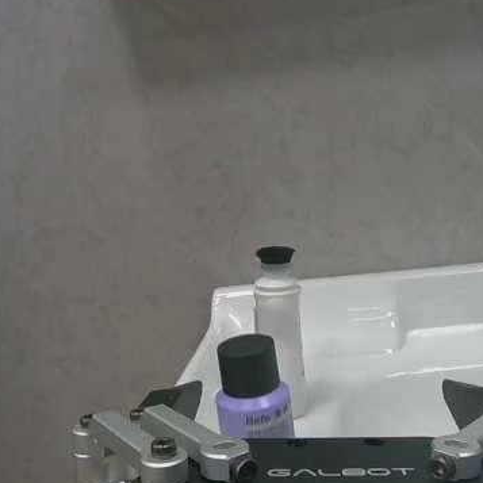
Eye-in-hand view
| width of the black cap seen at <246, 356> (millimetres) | 31 |
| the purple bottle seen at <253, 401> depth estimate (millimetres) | 299 |
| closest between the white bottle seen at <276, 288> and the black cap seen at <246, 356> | black cap |
